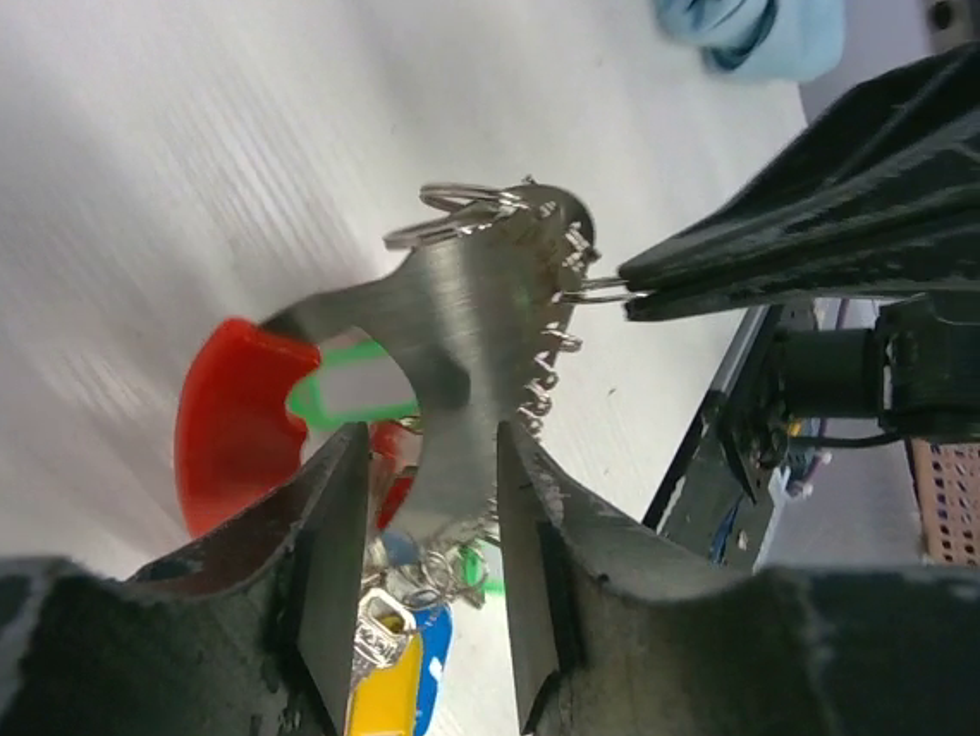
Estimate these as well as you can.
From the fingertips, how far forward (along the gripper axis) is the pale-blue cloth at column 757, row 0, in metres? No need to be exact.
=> 0.32
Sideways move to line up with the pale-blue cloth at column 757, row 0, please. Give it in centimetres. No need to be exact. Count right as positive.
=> 19
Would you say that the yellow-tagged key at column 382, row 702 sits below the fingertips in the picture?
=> yes
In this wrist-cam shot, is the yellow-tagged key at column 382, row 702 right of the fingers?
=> no
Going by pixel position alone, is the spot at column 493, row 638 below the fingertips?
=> yes
